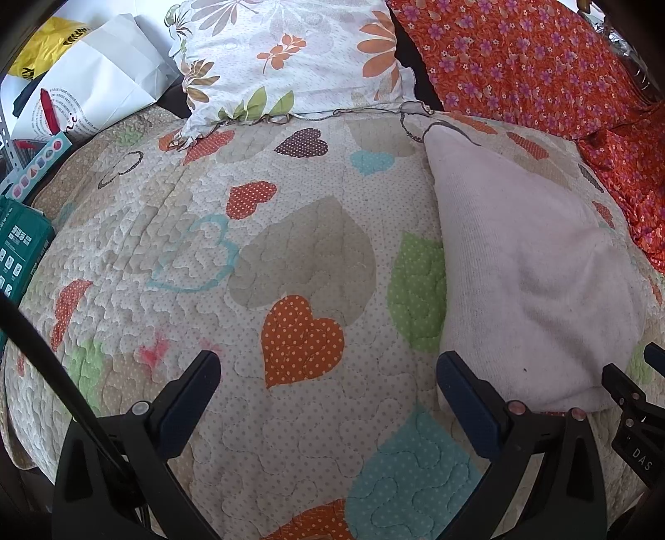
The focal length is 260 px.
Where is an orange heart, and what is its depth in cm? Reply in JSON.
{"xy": [301, 339], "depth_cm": 15.8}
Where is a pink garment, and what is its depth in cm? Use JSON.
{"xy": [532, 274], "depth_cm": 12.2}
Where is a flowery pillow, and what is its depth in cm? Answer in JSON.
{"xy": [291, 62], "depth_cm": 28.8}
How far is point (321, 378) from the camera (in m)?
0.143
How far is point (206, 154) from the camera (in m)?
0.317
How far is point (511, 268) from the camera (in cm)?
11.9
